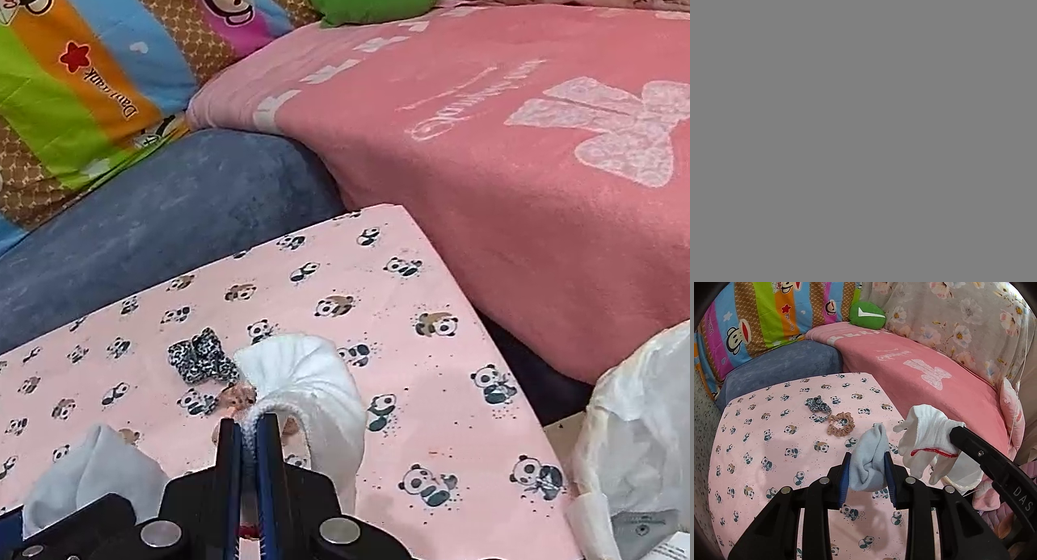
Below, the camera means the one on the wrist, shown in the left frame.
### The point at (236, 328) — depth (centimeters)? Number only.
47.0

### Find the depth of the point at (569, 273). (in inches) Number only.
18.6

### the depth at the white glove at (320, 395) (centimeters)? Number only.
13.2

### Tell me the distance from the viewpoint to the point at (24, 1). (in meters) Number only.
0.720

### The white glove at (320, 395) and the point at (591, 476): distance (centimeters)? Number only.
20.5

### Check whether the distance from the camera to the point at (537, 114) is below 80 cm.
Yes.

